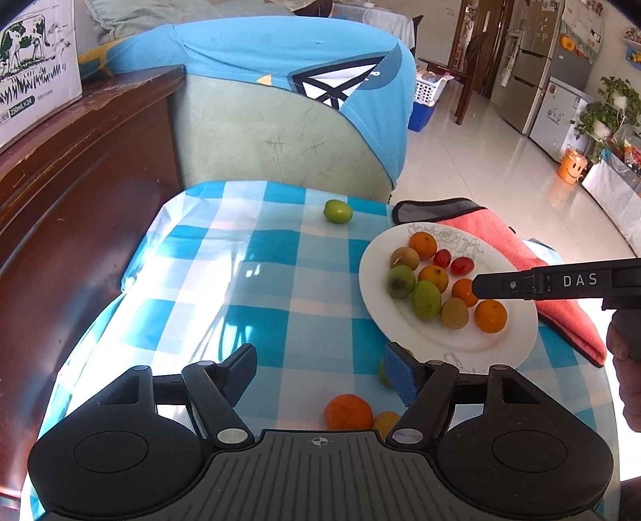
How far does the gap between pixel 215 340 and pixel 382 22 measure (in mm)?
2432

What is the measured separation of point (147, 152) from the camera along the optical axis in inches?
11.02

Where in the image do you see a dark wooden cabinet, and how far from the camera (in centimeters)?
(80, 192), 18.3 centimeters

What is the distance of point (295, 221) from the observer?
0.355 metres

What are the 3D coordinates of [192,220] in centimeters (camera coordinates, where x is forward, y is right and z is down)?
(34.6, -16.2, -7.1)

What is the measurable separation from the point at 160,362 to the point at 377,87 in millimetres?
362

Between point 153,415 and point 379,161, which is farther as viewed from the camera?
point 379,161

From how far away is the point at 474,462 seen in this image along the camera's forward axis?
0.046 m

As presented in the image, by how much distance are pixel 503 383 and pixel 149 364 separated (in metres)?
0.245

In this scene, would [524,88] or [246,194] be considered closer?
[246,194]

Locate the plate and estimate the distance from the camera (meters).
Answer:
(461,341), 0.250 meters

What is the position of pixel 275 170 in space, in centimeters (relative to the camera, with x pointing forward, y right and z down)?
(38.9, -6.3, -14.5)

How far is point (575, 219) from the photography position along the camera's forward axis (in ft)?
4.071

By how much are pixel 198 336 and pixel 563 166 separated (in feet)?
8.352

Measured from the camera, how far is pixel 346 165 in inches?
14.81

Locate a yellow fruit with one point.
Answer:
(386, 423)

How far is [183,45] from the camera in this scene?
0.837ft

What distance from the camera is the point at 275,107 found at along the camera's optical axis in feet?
1.054

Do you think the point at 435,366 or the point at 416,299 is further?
the point at 416,299

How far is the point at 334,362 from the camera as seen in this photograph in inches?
9.21
